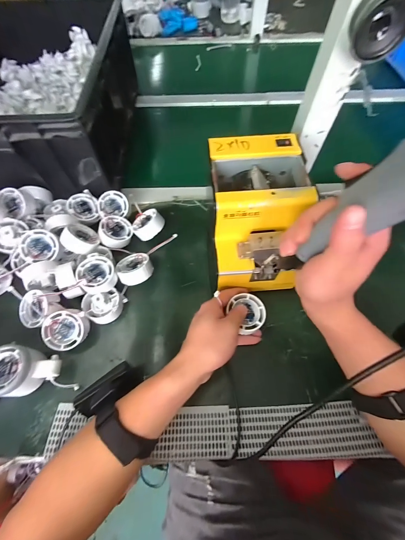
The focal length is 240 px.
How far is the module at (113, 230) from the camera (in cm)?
41.6
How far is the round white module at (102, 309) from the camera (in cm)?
36.0
